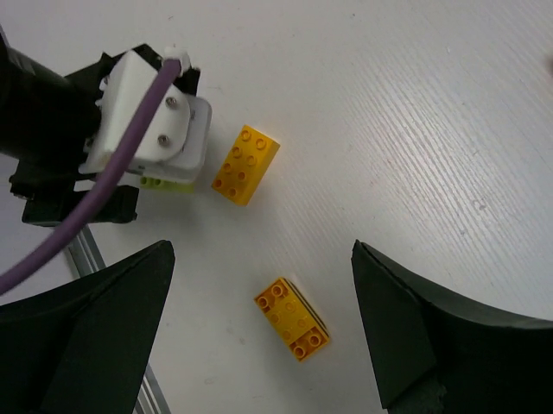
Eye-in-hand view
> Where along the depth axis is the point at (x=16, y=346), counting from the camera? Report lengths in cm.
6.0 cm.
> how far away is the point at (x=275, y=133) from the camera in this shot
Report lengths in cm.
30.3 cm.
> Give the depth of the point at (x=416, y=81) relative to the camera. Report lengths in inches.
10.4 in.
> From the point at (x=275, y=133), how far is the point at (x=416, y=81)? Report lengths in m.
0.123 m.
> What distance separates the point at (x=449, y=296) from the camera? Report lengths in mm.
89 mm.
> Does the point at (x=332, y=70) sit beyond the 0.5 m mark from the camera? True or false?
False.
